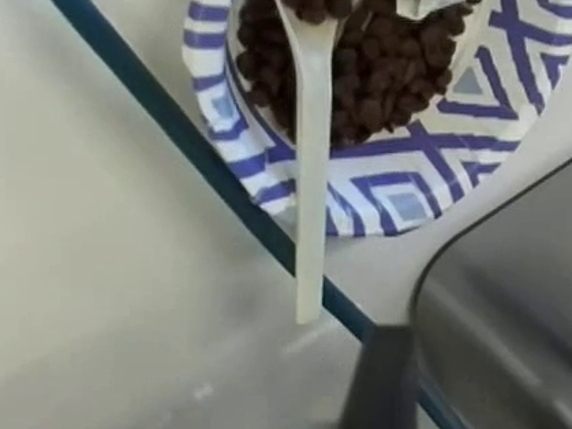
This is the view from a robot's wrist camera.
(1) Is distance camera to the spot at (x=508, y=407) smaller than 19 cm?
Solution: no
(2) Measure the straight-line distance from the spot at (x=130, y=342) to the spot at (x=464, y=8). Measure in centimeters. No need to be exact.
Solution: about 18 cm
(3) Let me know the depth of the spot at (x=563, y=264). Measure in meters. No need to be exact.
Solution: about 0.41 m
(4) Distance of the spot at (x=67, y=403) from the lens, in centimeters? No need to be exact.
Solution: about 39 cm
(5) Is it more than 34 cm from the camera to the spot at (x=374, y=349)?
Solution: no
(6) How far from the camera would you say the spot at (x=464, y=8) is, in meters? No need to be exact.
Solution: about 0.37 m
